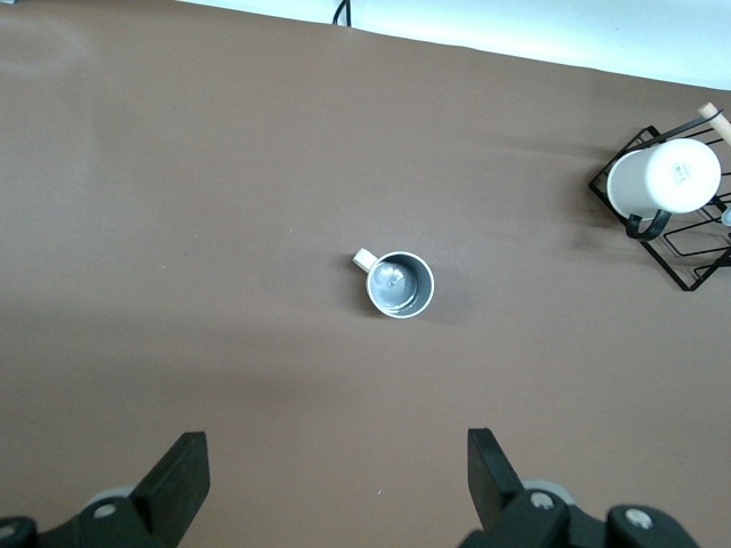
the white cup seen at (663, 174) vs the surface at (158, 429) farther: surface at (158, 429)
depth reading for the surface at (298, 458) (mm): 635
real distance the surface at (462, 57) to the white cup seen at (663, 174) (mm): 322
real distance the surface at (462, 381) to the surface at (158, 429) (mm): 442
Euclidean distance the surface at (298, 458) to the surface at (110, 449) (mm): 266
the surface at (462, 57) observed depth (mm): 653
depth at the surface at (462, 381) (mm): 649
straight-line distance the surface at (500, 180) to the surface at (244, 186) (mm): 374
